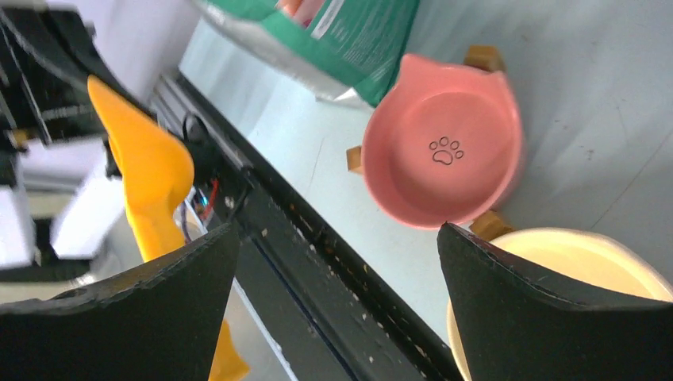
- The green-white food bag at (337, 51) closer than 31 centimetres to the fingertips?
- yes
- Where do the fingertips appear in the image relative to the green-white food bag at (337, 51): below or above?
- below
